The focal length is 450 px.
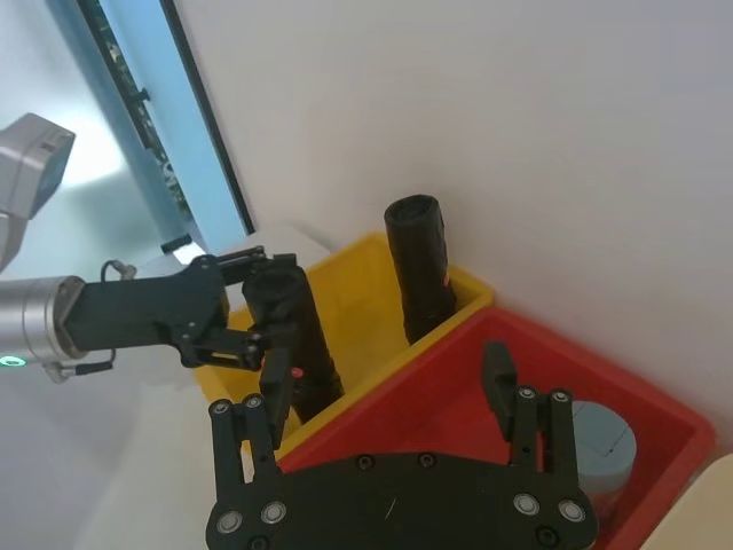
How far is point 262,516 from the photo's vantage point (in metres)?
0.10

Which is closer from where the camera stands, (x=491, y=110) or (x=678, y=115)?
(x=678, y=115)

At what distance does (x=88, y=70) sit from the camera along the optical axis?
1.71 metres

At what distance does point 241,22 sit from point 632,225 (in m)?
0.53

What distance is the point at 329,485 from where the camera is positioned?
10.8cm

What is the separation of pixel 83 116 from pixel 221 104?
138.3 cm

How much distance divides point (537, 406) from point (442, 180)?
287 mm

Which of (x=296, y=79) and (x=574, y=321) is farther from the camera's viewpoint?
(x=296, y=79)

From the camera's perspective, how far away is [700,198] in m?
0.23

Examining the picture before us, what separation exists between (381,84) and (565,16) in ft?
0.62

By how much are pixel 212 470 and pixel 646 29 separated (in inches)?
16.98

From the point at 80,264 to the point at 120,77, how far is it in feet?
3.07

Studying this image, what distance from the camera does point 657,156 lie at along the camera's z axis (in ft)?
0.79

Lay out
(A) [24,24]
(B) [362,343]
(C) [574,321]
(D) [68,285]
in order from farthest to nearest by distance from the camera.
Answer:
(A) [24,24] > (B) [362,343] > (C) [574,321] > (D) [68,285]

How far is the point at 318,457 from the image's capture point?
31.6 centimetres

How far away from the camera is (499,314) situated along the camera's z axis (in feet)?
1.25

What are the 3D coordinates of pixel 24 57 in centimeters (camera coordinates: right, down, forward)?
(-125.4, -79.2, 162.6)

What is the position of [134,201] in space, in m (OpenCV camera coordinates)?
(-1.056, -0.334, 2.019)

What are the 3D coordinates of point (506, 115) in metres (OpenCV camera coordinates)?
(0.096, -0.111, 0.311)

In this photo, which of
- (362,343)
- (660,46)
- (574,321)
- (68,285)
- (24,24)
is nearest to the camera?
(660,46)

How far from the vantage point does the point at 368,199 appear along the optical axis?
1.717 ft

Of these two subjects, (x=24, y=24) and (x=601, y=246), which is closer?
(x=601, y=246)

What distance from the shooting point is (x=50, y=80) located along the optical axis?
1685 millimetres
